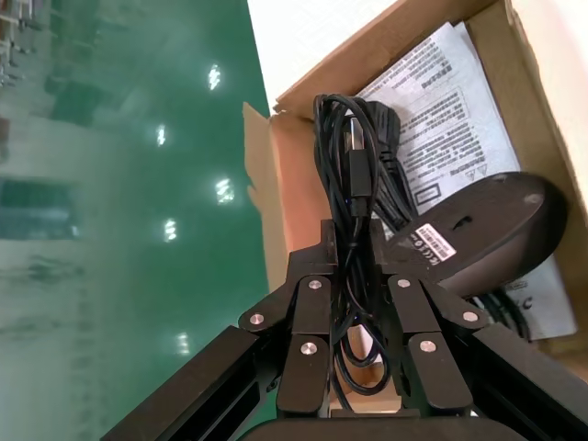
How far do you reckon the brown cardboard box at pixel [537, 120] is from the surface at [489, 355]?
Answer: about 21 cm
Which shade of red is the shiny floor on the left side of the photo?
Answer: The shiny floor is not red; it is green.
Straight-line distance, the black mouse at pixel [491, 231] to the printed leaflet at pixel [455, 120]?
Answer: about 11 cm
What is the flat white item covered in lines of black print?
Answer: It is a printed leaflet or instruction sheet.
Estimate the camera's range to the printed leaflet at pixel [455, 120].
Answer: about 29 cm
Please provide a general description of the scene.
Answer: A black robotic gripper is positioned at a bundle of black cable above an open brown cardboard box. The box also contains a printed white sheet, further black cabling and a rounded black device bearing a white label. A glossy green floor reflecting overhead lights is visible to the left.
